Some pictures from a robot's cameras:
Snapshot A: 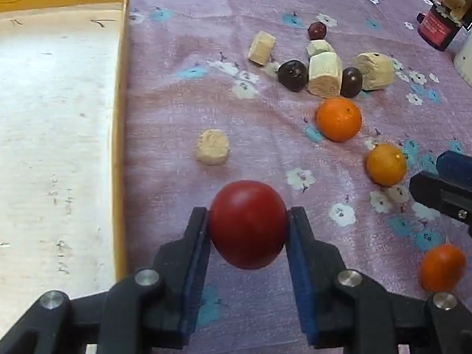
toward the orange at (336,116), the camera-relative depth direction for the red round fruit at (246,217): farther
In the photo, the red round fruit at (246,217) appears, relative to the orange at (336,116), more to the left.
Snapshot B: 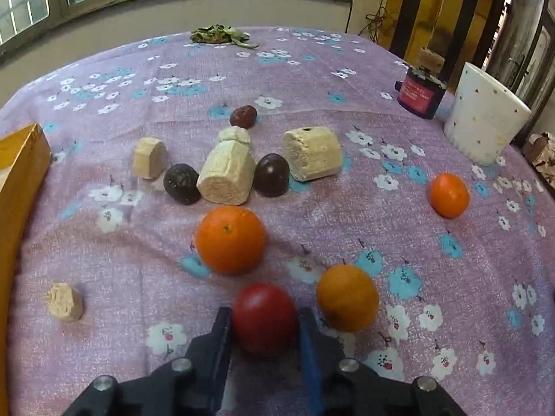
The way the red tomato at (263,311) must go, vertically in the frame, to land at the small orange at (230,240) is up.
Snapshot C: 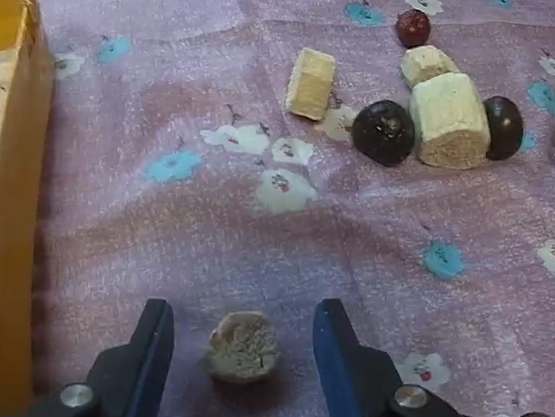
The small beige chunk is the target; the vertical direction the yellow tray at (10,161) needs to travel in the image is down.
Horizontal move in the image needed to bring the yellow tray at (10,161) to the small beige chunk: right.
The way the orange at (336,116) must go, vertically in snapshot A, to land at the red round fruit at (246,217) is down.
